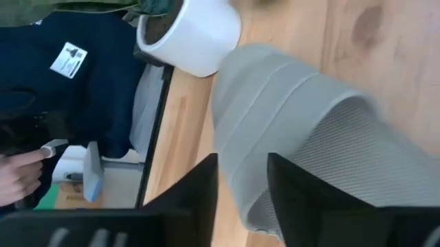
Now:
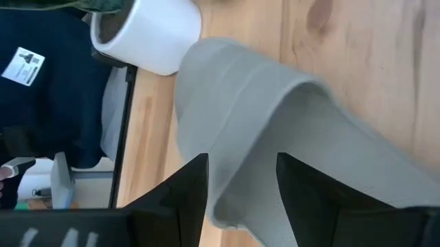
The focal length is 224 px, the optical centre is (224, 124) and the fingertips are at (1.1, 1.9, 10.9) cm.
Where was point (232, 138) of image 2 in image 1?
[272, 145]
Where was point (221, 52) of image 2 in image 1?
[264, 60]
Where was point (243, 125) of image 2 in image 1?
[285, 134]
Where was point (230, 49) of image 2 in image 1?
[273, 58]
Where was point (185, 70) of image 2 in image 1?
[226, 75]
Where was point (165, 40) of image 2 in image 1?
[205, 44]
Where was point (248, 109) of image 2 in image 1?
[291, 119]
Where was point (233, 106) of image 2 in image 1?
[275, 114]
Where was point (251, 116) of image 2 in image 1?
[294, 127]
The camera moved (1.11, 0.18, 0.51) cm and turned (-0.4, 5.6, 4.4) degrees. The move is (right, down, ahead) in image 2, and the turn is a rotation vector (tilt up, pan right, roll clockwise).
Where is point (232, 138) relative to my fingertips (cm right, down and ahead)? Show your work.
In image 1: (272, 145)
Lens distortion: small
With the camera's turn undone = (272, 145) rotated by (0.4, -5.6, -4.4) degrees = (251, 140)
Parallax in x = 251 - 232 = 19 px
Pixels from centre = 251 - 224 = 27 px
Depth = (focal length * move right - pixels from centre * move ahead) / parallax = (224 * 1.11 - 27 * 0.51) / 19 = (248.64 - 13.77) / 19 = 234.87 / 19 = 12.4 cm
Right of the camera = (x - centre x) * depth / focal length = (232 - 224) * 12.4 / 224 = 0.4 cm
Down from the camera = (y - centre y) * depth / focal length = (138 - 124) * 12.4 / 224 = 0.8 cm
Offset = (right, down, depth) - fingertips = (0.4, 0.8, 12.4) - (1.1, 1.9, 10.9) = (-0.7, -1.1, 1.5) cm
Between the fingers? no
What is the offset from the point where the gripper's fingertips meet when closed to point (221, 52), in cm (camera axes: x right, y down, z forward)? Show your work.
In image 1: (264, 60)
Lens distortion: small
With the camera's turn undone = (264, 60) rotated by (0.4, -5.6, -4.4) degrees = (237, 57)
Parallax in x = 237 - 221 = 16 px
Pixels from centre = 237 - 224 = 13 px
Depth = (focal length * move right - pixels from centre * move ahead) / parallax = (224 * 1.11 - 13 * 0.51) / 16 = (248.64 - 6.63) / 16 = 242.01 / 16 = 15.1 cm
Right of the camera = (x - centre x) * depth / focal length = (221 - 224) * 15.1 / 224 = -0.2 cm
Down from the camera = (y - centre y) * depth / focal length = (52 - 124) * 15.1 / 224 = -4.9 cm
Offset = (right, down, depth) - fingertips = (-0.2, -4.9, 15.1) - (1.1, 1.9, 10.9) = (-1.3, -6.8, 4.2) cm
Between the fingers? no
